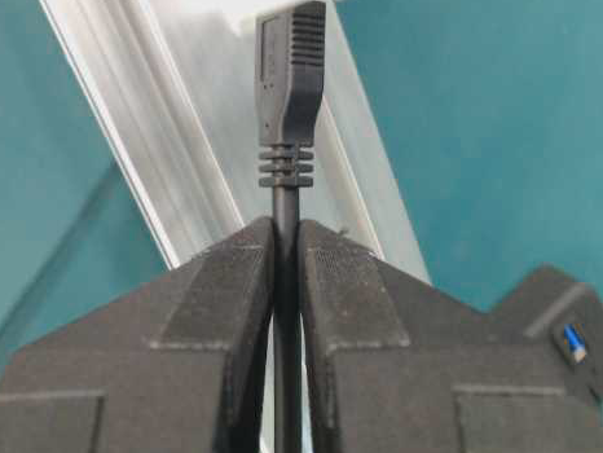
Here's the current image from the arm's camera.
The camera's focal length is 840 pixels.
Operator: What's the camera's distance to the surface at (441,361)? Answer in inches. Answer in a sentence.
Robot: Measured from the camera, the surface at (441,361) is 3.6 inches away.
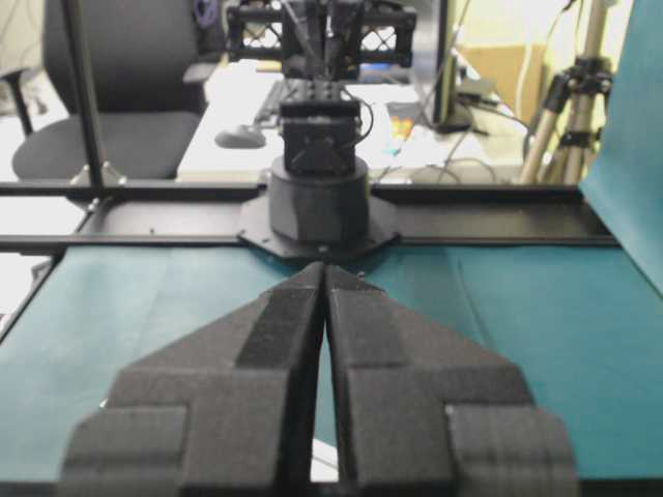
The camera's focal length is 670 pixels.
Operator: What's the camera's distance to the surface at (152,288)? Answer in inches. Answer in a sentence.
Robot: Measured from the camera, the surface at (152,288) is 28.7 inches away.
